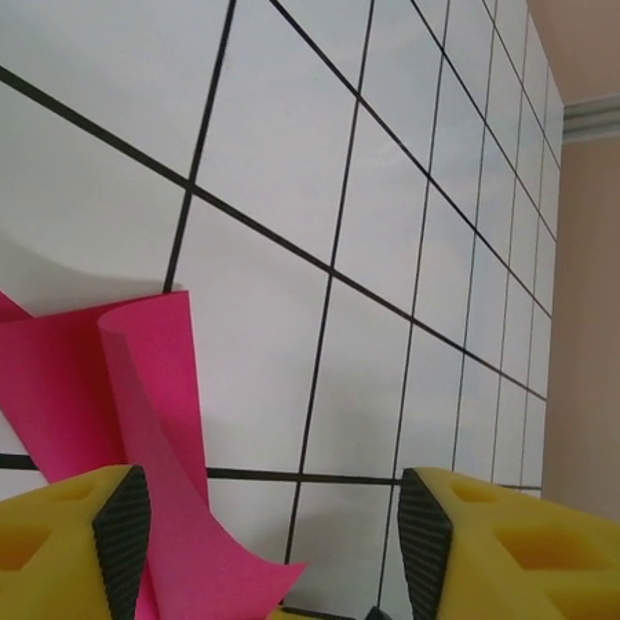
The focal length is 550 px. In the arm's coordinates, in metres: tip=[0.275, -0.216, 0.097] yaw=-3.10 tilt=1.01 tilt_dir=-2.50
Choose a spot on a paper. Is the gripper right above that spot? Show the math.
Paper: pixel (95, 385)
Where the gripper would land: (13, 425)
Error right in the image: about 0.025 m
Error up in the image: about 0.008 m
Image right, in the arm's axes = (cos(yaw), sin(yaw)) = (cos(-3.10), sin(-3.10)) = (-0.999, -0.042)
Image up, in the arm's axes = (-sin(yaw), cos(yaw)) = (0.042, -0.999)
Move = error right * image right + error up * image up = 0.025 * (-0.999, -0.042) + 0.008 * (0.042, -0.999) = (-0.025, -0.009) m
Target = tip + move = (0.275, -0.216) + (-0.025, -0.009) = (0.250, -0.225) m
Distance to move = sqrt((-0.025)^2 + (-0.009)^2) = 0.027 m
Lined up (within 0.02 m)? 0.027 >= 0.02, so no
